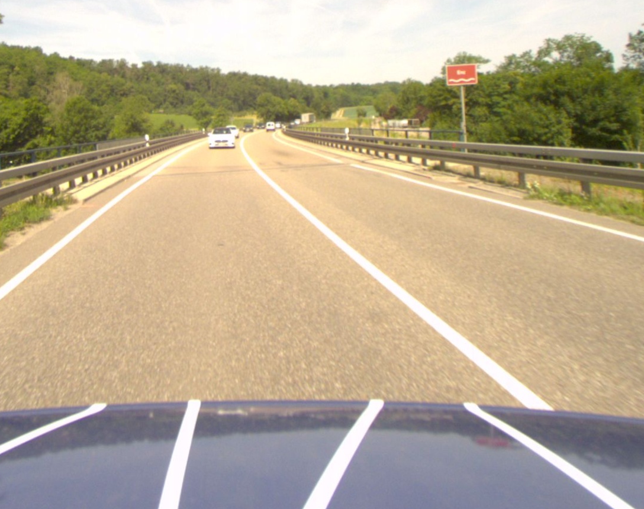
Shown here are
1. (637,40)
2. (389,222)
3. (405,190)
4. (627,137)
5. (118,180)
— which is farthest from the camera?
(637,40)

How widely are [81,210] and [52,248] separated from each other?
3.58 m

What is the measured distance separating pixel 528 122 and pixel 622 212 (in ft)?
124

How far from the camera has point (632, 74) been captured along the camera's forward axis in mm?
46561

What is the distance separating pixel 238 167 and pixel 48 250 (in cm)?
1458

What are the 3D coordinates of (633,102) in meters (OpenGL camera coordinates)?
(22.48, 11.83, -45.41)

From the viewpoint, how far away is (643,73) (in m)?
56.1

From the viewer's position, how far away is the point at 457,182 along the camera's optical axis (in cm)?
1506

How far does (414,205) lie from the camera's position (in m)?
11.3

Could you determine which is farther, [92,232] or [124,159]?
[124,159]

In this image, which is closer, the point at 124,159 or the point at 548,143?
the point at 124,159

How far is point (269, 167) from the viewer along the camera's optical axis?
2098 cm

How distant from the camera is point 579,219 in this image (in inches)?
390

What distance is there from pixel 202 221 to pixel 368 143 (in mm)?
16057

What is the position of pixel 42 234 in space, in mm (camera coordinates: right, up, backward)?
(-4552, 216, -8160)

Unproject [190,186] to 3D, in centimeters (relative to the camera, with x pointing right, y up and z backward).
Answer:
(-369, 180, -1460)

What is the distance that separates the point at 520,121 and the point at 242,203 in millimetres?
39492

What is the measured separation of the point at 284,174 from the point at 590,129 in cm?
3550

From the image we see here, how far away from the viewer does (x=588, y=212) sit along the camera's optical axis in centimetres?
1053

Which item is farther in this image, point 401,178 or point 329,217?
point 401,178

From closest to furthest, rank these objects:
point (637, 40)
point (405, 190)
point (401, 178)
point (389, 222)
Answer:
point (389, 222), point (405, 190), point (401, 178), point (637, 40)

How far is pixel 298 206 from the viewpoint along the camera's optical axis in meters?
11.1

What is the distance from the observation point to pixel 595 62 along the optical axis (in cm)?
4708
